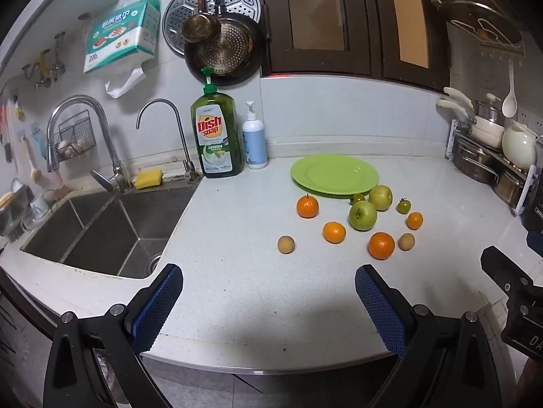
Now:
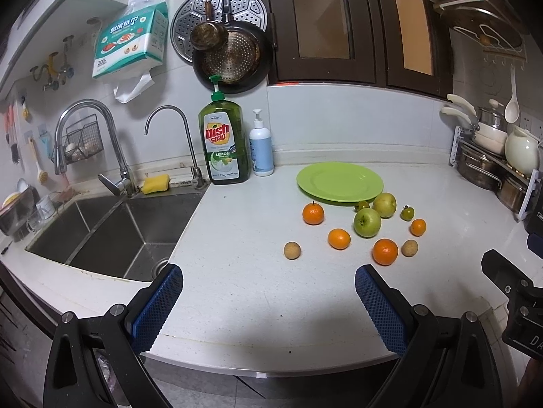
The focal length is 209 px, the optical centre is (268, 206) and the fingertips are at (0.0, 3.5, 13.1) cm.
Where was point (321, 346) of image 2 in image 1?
[317, 344]
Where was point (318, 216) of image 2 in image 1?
[312, 209]
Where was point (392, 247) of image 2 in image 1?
[389, 241]
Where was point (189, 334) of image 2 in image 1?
[182, 333]
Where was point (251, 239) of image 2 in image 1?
[244, 233]
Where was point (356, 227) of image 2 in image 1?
[351, 220]
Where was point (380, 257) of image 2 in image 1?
[377, 251]
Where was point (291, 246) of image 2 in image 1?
[285, 240]
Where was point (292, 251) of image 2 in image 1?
[286, 245]
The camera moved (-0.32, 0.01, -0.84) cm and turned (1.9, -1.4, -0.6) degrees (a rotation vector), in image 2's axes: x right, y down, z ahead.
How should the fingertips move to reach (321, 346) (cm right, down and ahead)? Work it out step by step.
Same point in image 1: (317, 344)
Lens distortion: too large to triangulate
Depth: about 19.5 cm
Right of the camera: about 6.0 cm
Down from the camera: about 16.0 cm
From the fingertips = (right, down, depth) - fingertips = (6.0, 16.0, 19.5) - (0.0, 3.5, 13.1) = (6.0, 12.5, 6.4) cm
Would the fingertips close on that exact spot? no
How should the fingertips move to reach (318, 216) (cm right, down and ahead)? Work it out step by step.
Same point in image 1: (312, 209)
Lens distortion: small
Without the rotation = (312, 209) rotated by (-1.9, 1.4, 0.6) degrees = (317, 216)
Disparity in x = 317 - 318 = -1 px, too small to triangulate
Depth: about 37.3 cm
Right of the camera = (x - centre x) * depth / focal length = (318 - 268) * 37.3 / 209 = 8.9 cm
Down from the camera = (y - centre y) * depth / focal length = (216 - 206) * 37.3 / 209 = 1.8 cm
From the fingertips = (right, down, depth) - fingertips = (8.9, 1.8, 37.3) - (0.0, 3.5, 13.1) = (8.9, -1.7, 24.2) cm
Would the fingertips close on that exact spot? no
